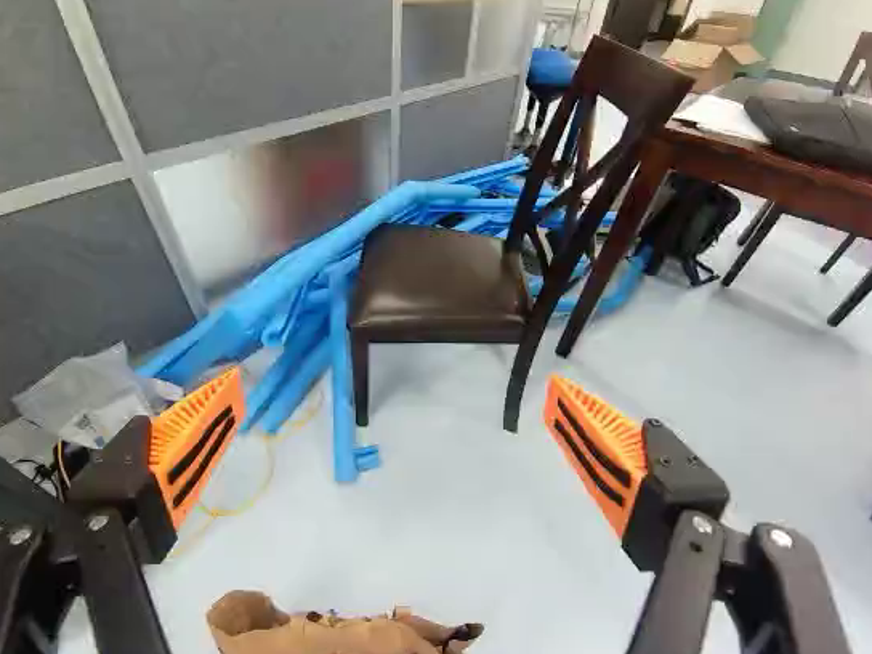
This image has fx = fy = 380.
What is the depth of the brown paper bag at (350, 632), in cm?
52.3
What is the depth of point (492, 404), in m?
1.18
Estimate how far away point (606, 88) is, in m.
0.70
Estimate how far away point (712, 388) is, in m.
1.24
